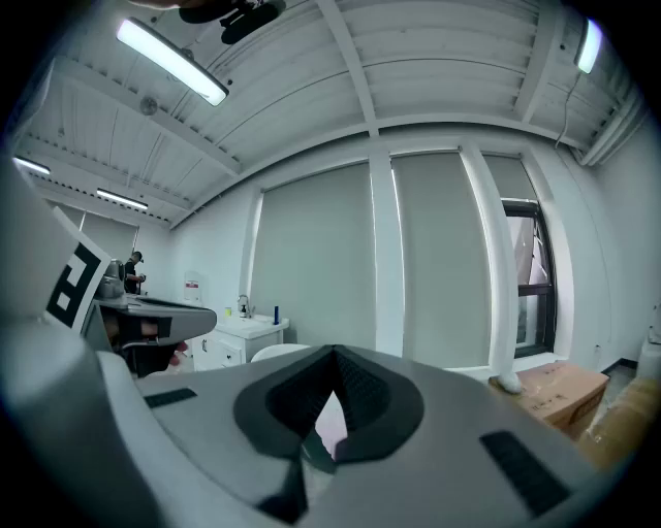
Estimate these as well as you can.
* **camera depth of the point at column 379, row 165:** 53 in.
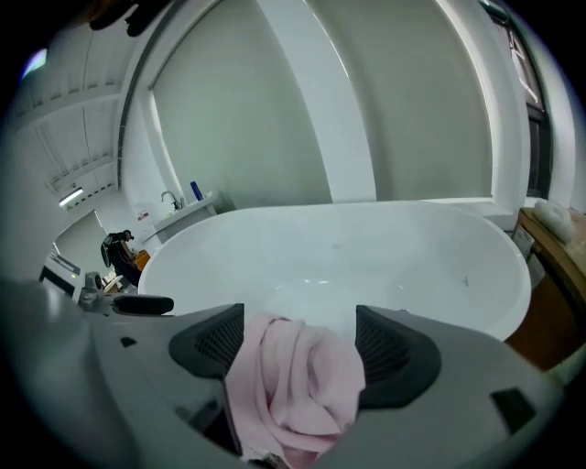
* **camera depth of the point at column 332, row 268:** 28 in.
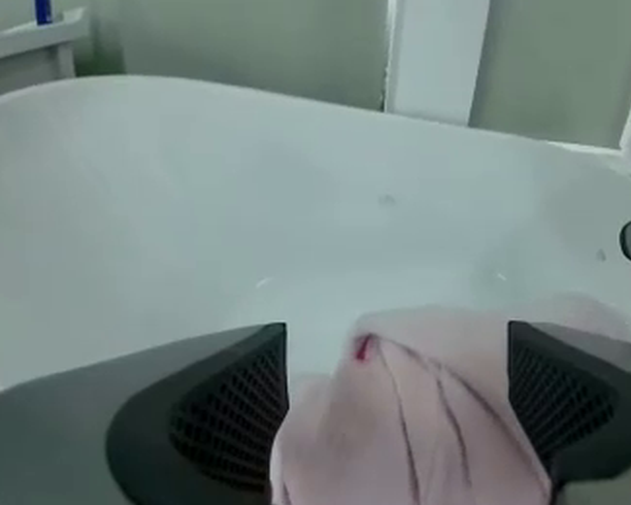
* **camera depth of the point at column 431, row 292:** 30 in.
